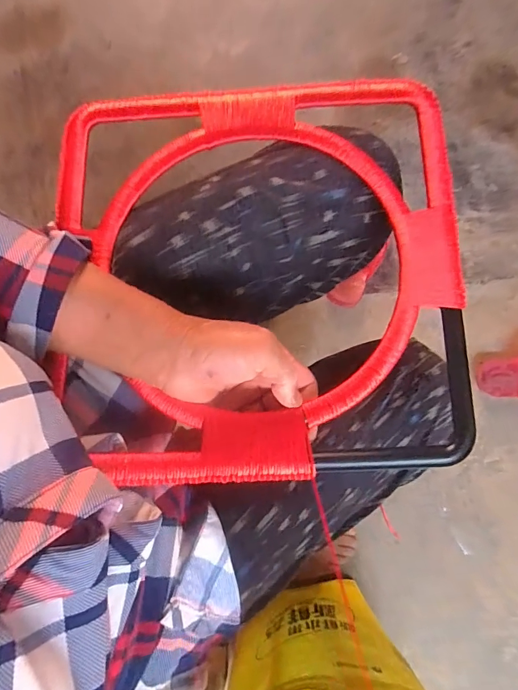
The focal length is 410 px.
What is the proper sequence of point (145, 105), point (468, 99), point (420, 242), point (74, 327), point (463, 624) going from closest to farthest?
point (74, 327) < point (420, 242) < point (145, 105) < point (463, 624) < point (468, 99)

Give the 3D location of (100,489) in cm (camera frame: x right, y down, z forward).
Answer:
(-9.2, 8.3, 23.5)

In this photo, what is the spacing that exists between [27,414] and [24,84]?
3.669ft

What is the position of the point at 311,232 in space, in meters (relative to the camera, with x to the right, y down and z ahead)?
(0.045, -0.096, 0.348)

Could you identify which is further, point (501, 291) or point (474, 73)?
point (474, 73)

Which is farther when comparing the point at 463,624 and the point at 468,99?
the point at 468,99

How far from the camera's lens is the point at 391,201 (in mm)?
332

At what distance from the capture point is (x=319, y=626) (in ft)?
1.75

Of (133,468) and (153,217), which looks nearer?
(133,468)

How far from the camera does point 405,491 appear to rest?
27.98 inches

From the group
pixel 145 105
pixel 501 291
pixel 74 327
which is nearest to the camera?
pixel 74 327

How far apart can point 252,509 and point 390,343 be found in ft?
0.56

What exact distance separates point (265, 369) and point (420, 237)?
0.556 feet

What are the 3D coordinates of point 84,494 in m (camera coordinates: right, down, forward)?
(-0.097, 0.083, 0.225)

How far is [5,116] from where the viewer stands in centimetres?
103.4

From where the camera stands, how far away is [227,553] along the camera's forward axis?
0.31 meters

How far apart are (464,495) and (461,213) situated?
57.6 centimetres

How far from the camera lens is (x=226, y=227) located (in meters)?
0.33

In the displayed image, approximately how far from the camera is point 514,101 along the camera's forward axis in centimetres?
89.6

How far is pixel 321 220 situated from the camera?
344 mm

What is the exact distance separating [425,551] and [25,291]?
0.72 m

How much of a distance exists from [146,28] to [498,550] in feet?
4.42

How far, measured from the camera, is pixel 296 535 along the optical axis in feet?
1.09
